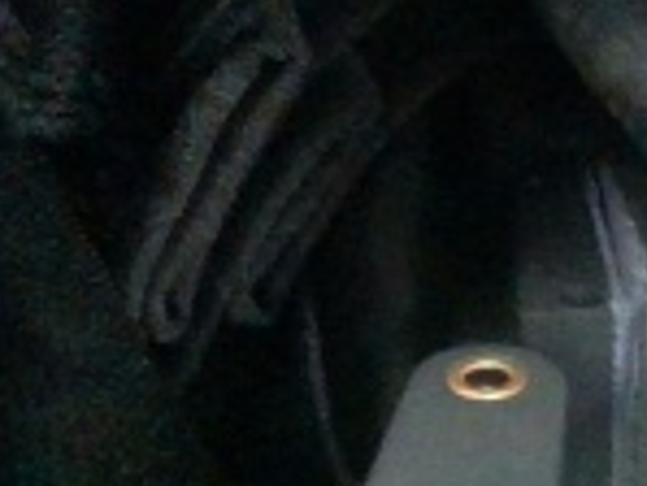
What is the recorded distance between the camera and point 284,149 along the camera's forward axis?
107mm

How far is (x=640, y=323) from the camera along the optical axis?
0.083 m

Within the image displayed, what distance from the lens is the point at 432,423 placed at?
7.3cm

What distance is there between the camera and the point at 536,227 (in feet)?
0.326

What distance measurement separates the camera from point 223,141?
0.098 meters

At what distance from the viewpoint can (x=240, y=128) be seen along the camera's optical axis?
0.321 ft

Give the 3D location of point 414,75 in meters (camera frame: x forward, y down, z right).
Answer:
(0.122, -0.021, 0.012)

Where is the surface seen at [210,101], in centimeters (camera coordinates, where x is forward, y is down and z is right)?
(9.3, -1.3, -1.0)

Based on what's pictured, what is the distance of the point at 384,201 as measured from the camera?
12.2 centimetres

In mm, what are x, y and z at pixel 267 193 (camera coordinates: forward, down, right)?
(106, -5, -5)

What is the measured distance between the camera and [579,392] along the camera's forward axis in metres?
0.086

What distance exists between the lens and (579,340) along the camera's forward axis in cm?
8.5
